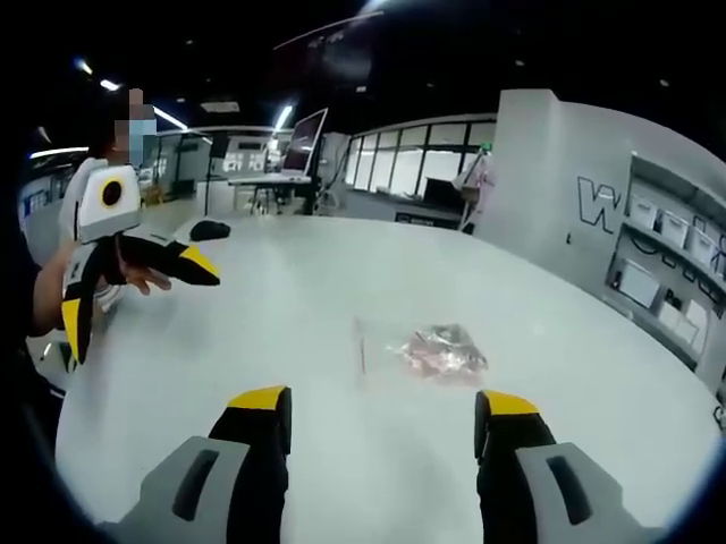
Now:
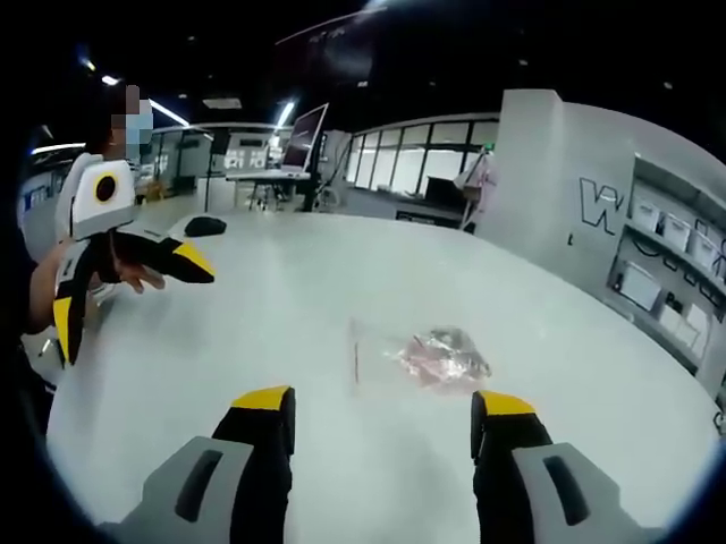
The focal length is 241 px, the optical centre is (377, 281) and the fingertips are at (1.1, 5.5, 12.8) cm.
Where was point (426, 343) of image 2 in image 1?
[427, 338]
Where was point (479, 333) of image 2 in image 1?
[477, 330]
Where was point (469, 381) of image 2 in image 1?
[467, 373]
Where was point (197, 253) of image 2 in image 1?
[203, 256]
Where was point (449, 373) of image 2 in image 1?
[449, 365]
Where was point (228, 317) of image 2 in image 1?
[235, 317]
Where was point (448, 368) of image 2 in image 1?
[448, 361]
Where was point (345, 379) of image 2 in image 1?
[352, 372]
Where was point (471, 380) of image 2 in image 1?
[469, 372]
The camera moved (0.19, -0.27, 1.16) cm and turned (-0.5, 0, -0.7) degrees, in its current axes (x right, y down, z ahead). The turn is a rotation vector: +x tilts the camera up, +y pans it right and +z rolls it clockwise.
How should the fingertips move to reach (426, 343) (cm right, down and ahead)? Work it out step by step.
Same point in image 1: (427, 338)
Lens distortion: small
With the camera's turn undone = (427, 338) rotated by (0.5, 0, 0.7) degrees = (426, 336)
Shift in y = 336 - 343 = -7 px, too small to triangulate
Depth ≈ 22.3 cm
Right of the camera ≈ 4.7 cm
Down from the camera ≈ 5.9 cm
Offset = (right, down, depth) - fingertips = (4.7, 5.9, 22.3) - (1.1, 5.5, 12.8) = (3.6, 0.4, 9.5) cm
Between the fingers? no
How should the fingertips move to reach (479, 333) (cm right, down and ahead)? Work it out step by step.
Same point in image 1: (477, 330)
Lens distortion: small
With the camera's turn undone = (477, 330) rotated by (0.5, 0, 0.7) degrees = (476, 329)
Shift in y = 329 - 333 = -4 px, too small to triangulate
Depth ≈ 28.1 cm
Right of the camera ≈ 12.9 cm
Down from the camera ≈ 6.6 cm
Offset = (right, down, depth) - fingertips = (12.9, 6.6, 28.1) - (1.1, 5.5, 12.8) = (11.8, 1.1, 15.3) cm
Between the fingers? no
